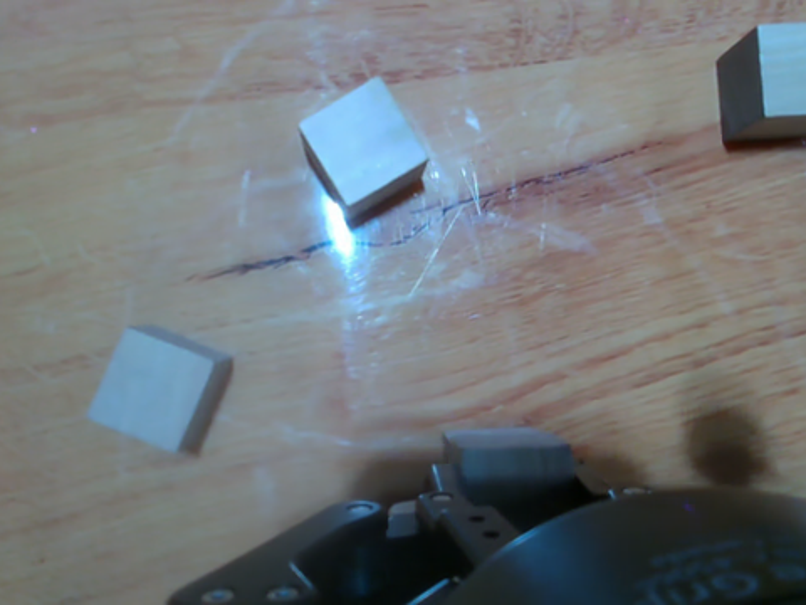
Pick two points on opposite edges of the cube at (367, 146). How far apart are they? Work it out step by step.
Real span ~ 3.1 cm
Endpoints: (320, 176), (407, 123)
Span in pixels = sqrt((407 - 320)**2 + (176 - 123)**2) = 102 px
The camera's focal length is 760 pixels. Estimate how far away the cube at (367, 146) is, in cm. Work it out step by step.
Distance = focal length * real span / span in pixels = 760 * 3.1 / 102 = 23.1 cm
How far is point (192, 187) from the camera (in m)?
0.261
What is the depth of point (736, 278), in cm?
26.2
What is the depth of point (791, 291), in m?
0.261
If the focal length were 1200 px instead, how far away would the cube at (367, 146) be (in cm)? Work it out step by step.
Distance = focal length * real span / span in pixels = 1200 * 3.1 / 102 = 36.5 cm
